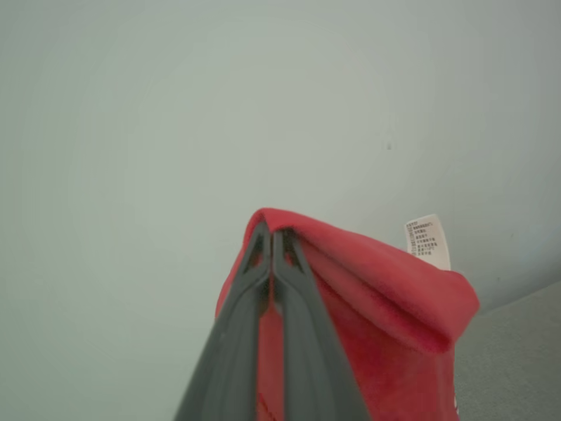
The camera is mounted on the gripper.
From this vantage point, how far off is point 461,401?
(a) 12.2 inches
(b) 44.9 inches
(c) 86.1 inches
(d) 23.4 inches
a

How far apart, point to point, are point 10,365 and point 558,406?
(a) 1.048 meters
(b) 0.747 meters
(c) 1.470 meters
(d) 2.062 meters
b

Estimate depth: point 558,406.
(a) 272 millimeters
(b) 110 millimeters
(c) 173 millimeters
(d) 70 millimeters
a

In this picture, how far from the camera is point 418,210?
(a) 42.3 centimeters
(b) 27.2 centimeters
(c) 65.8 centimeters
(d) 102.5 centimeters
a

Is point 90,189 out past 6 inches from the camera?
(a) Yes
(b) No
a

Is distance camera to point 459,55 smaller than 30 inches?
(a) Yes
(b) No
a

